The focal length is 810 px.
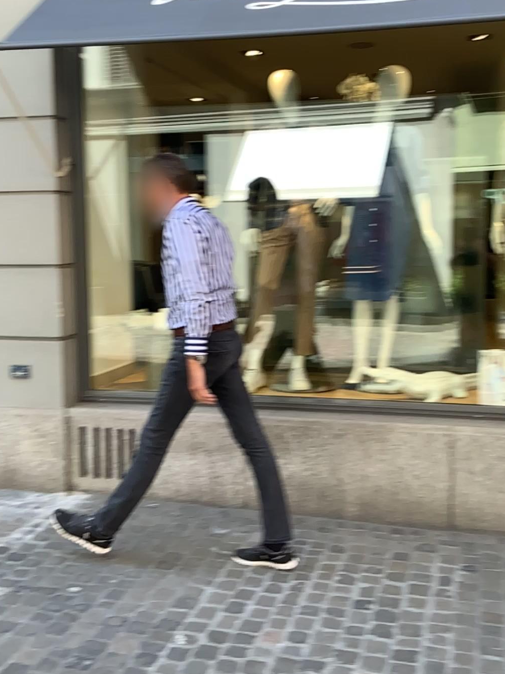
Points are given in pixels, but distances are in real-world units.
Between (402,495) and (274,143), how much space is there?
2.20 meters

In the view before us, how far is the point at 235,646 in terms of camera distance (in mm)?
3004

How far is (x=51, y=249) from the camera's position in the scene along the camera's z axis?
4.53 meters

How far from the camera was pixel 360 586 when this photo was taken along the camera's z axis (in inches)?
136

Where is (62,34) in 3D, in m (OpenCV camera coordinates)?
(-0.92, -1.47, 3.88)

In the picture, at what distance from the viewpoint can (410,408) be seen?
418 centimetres

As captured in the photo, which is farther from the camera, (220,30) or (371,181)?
(371,181)

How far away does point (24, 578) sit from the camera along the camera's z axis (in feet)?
11.8

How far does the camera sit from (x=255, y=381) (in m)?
4.80

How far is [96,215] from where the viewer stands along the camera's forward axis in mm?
4980

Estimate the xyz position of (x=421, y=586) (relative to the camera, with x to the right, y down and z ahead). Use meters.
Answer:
(0.71, 1.05, 3.44)

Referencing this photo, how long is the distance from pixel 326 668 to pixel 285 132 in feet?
10.1

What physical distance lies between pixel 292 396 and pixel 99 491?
118 centimetres

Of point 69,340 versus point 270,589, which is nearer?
point 270,589

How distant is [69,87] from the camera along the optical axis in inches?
178

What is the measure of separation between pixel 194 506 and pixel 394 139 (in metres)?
2.29

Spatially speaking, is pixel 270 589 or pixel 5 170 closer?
pixel 270 589

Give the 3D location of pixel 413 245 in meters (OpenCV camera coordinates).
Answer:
(0.94, -0.53, 4.66)

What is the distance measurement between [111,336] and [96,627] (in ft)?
7.18

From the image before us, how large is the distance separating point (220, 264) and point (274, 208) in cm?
145

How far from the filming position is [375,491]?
4.16m
